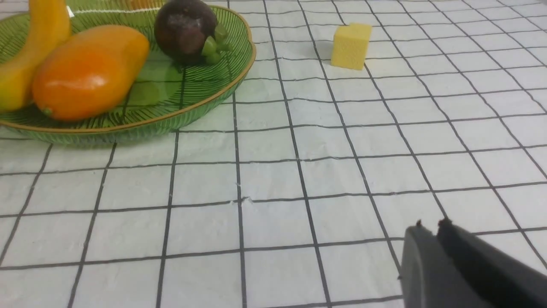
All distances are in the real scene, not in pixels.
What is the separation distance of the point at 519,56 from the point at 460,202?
271mm

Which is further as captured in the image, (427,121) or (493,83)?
(493,83)

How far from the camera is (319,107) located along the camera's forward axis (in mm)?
357

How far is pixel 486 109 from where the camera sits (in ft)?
1.201

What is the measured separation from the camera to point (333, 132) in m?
0.331

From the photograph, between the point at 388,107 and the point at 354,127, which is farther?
the point at 388,107

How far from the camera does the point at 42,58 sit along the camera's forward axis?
328 mm

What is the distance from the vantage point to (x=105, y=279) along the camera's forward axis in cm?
22.5

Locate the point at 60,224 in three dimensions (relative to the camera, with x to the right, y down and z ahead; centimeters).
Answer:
(-14.2, 4.1, 25.1)

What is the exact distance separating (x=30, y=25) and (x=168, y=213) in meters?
0.246

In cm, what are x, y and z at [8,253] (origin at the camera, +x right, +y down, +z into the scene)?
(-16.5, 5.6, 23.4)

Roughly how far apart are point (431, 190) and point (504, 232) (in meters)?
0.053

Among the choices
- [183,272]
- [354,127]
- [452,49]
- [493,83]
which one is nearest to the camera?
[183,272]

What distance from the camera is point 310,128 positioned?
13.13 inches

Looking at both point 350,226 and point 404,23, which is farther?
point 404,23

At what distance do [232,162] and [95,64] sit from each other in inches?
5.24

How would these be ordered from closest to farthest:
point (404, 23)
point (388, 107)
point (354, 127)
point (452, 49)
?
point (354, 127)
point (388, 107)
point (452, 49)
point (404, 23)

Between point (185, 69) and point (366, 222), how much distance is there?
0.244m

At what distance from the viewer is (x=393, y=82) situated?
1.296 ft

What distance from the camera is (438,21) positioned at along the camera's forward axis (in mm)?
511

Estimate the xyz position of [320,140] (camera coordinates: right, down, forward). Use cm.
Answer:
(3.2, -1.7, 32.2)

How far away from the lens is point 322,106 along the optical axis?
0.358 m

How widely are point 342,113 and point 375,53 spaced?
126 mm
